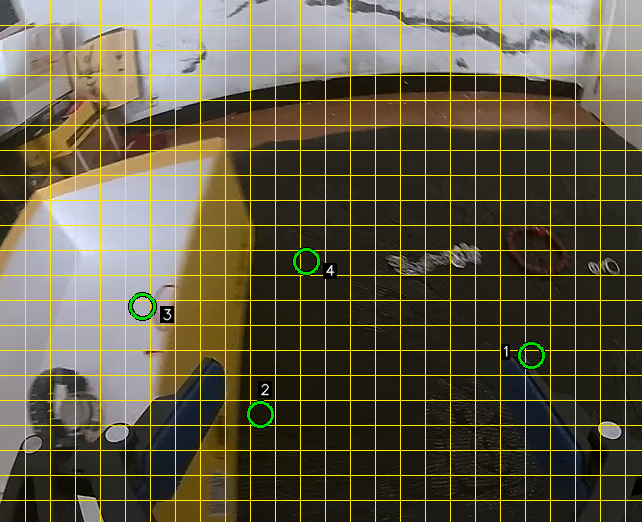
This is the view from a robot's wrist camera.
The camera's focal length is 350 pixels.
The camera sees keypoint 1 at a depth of 22 cm.
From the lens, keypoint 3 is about 30 cm away.
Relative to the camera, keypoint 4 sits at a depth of 31 cm.
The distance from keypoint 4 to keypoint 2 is 14 cm.
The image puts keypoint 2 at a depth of 23 cm.
